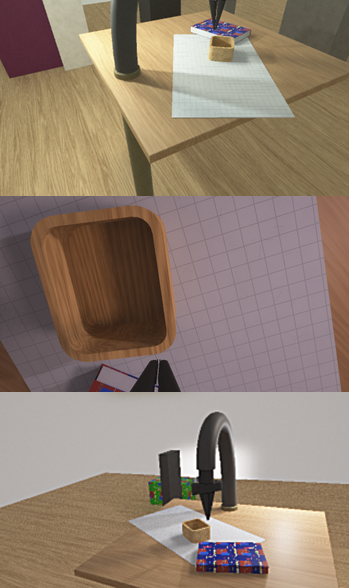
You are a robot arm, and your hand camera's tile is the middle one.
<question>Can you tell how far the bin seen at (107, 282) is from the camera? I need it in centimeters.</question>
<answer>21.9 cm</answer>
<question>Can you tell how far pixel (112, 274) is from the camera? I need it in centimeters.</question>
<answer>21.7 cm</answer>
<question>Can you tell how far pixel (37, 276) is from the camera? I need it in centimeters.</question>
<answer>22.0 cm</answer>
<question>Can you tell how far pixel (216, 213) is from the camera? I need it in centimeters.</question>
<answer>20.5 cm</answer>
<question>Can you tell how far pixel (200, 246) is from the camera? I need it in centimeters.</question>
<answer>21.3 cm</answer>
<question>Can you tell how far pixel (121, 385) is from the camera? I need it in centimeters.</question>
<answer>23.4 cm</answer>
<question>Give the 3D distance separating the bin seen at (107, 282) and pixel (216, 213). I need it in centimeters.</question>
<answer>11.7 cm</answer>
